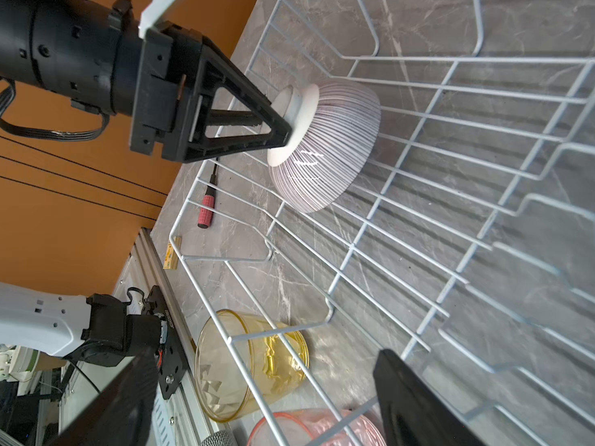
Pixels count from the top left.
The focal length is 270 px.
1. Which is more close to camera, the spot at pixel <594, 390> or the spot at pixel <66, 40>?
the spot at pixel <66, 40>
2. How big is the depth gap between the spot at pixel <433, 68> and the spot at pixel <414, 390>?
20.1 cm
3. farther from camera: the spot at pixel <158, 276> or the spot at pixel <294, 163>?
the spot at pixel <158, 276>
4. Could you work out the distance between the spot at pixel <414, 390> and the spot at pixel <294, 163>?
15.6 cm
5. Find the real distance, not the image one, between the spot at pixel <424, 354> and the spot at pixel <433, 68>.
24.9 cm
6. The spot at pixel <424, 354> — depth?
23.3 cm
